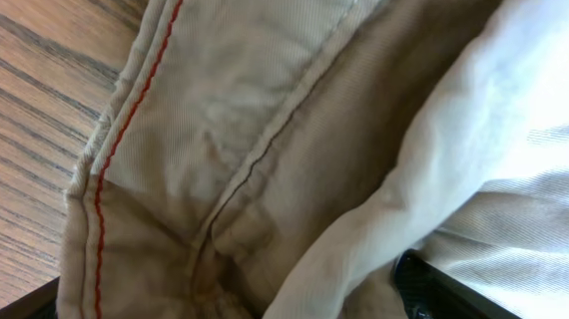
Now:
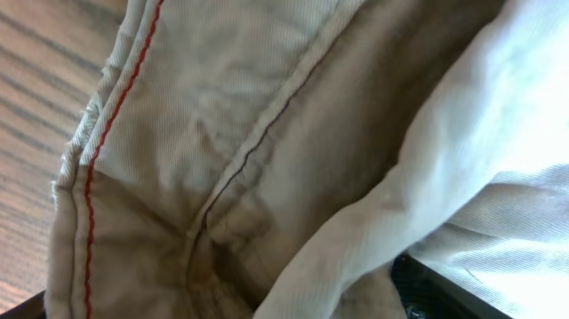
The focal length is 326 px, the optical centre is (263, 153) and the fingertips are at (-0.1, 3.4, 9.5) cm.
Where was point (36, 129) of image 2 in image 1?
[49, 172]
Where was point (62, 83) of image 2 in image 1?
[75, 132]
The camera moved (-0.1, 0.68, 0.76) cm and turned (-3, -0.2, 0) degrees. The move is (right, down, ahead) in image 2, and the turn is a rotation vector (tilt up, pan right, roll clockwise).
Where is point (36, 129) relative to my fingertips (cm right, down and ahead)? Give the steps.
Match in image 1: (49, 172)
Lens distortion: small
Corrected for the turn = (49, 172) rotated by (3, 0.2, 0) degrees = (51, 155)
Disparity in y = 155 − 129 = 26 px
Pixels from centre = 155 − 153 = 2 px
Depth = (focal length × move down − pixels from centre × move ahead) ÷ disparity = (326 × 0.68 − 2 × 0.76) ÷ 26 = (221.68 − 1.52) ÷ 26 = 220.16 ÷ 26 = 8.5 cm
Right of the camera = (x − centre x) × depth ÷ focal length = (36 − 263) × 8.5 ÷ 326 = -5.9 cm
Down from the camera = (y − centre y) × depth ÷ focal length = (129 − 153) × 8.5 ÷ 326 = -0.6 cm
Offset = (right, down, depth) − fingertips = (-5.9, -0.6, 8.5) − (-0.1, 3.4, 9.5) = (-5.8, -4.0, -1.0) cm
If I closed now, would that point be between the fingertips? no
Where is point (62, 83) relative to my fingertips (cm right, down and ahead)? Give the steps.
Match in image 1: (75, 132)
Lens distortion: small
Corrected for the turn = (75, 132) rotated by (3, 0.2, 0) degrees = (76, 115)
Disparity in y = 115 − 83 = 32 px
Pixels from centre = 115 − 153 = -38 px
Depth = (focal length × move down − pixels from centre × move ahead) ÷ disparity = (326 × 0.68 − (-38) × 0.76) ÷ 32 = (221.68 − (-28.88)) ÷ 32 = 250.56 ÷ 32 = 7.8 cm
Right of the camera = (x − centre x) × depth ÷ focal length = (62 − 263) × 7.8 ÷ 326 = -4.8 cm
Down from the camera = (y − centre y) × depth ÷ focal length = (83 − 153) × 7.8 ÷ 326 = -1.7 cm
Offset = (right, down, depth) − fingertips = (-4.8, -1.7, 7.8) − (-0.1, 3.4, 9.5) = (-4.7, -5.1, -1.7) cm
If I closed now, would that point be between the fingertips? no
